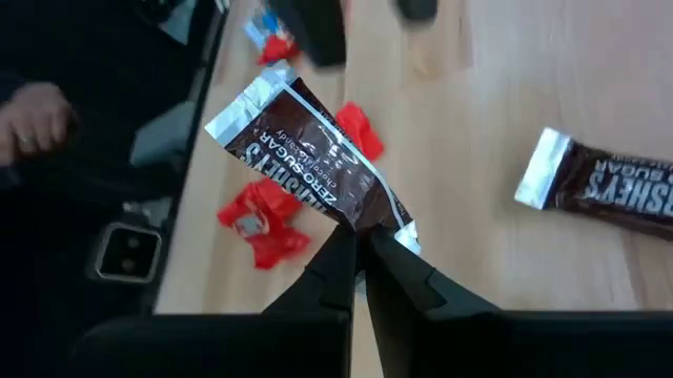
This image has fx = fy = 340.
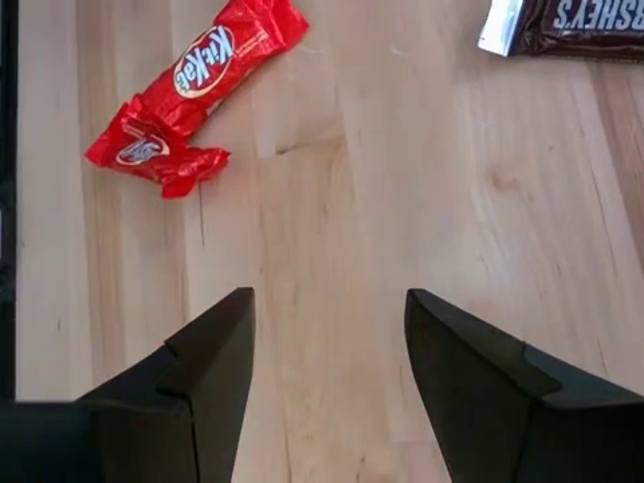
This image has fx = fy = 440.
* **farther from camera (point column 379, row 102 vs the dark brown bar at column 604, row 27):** Point column 379, row 102
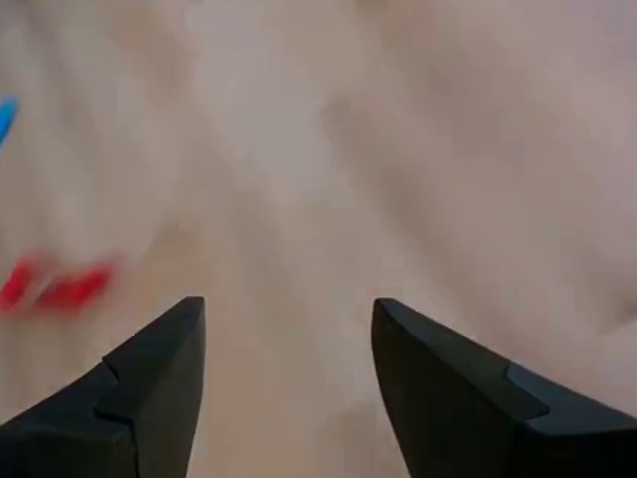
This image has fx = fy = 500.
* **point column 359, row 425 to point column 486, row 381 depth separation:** 13.8 cm
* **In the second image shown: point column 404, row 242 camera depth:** 16.8 cm
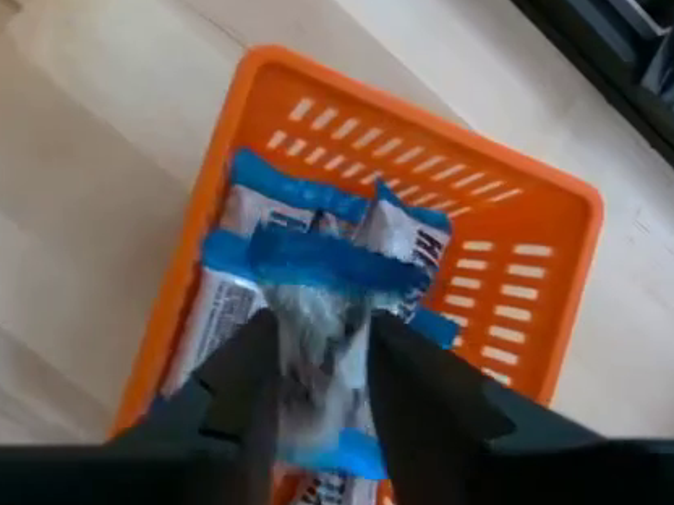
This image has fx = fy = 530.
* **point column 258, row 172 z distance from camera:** 17.3 cm
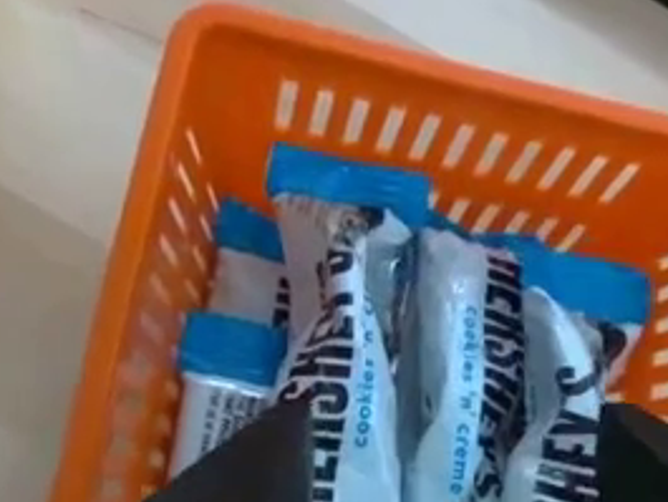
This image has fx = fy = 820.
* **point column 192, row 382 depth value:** 16.1 cm
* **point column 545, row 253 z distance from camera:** 17.1 cm
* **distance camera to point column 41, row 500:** 17.2 cm
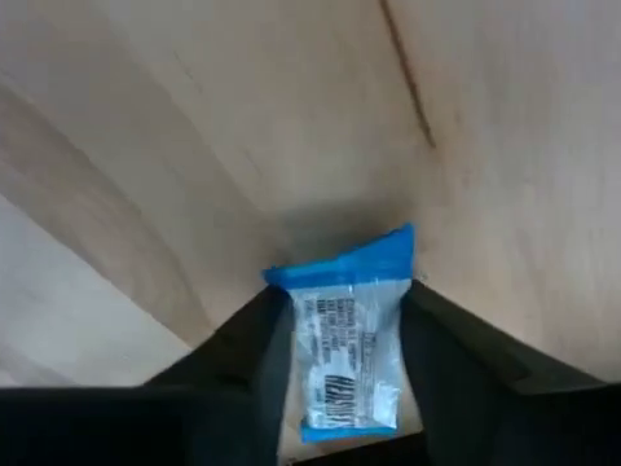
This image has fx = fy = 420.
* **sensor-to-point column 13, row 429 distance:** 3.4 cm
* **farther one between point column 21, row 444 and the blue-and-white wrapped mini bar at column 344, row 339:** The blue-and-white wrapped mini bar at column 344, row 339
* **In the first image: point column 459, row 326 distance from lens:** 5.0 cm
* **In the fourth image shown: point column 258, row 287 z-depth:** 15.8 cm
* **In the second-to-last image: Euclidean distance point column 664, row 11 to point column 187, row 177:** 15.5 cm
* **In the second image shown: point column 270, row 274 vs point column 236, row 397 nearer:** Point column 236, row 397
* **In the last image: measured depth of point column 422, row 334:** 8.8 cm
